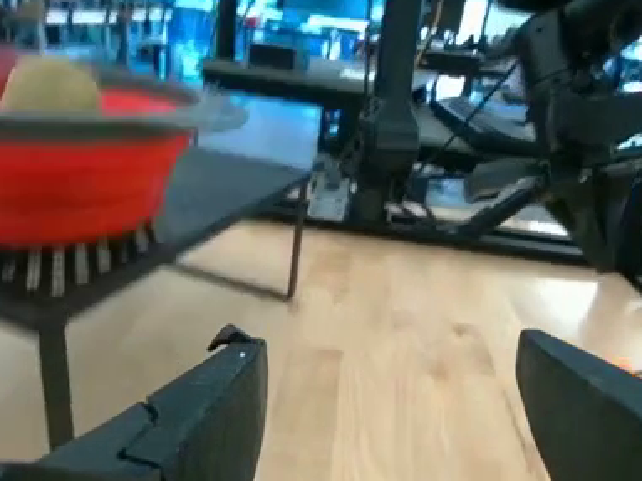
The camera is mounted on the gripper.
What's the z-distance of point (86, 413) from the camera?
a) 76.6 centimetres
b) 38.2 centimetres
b
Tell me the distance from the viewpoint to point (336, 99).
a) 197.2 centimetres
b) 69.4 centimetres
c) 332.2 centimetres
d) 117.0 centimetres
d
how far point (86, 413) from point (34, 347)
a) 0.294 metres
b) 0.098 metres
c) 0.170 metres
b
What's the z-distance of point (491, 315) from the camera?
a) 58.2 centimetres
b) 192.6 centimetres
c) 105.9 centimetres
a
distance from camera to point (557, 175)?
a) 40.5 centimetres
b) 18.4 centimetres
a
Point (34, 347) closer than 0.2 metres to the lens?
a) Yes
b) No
b
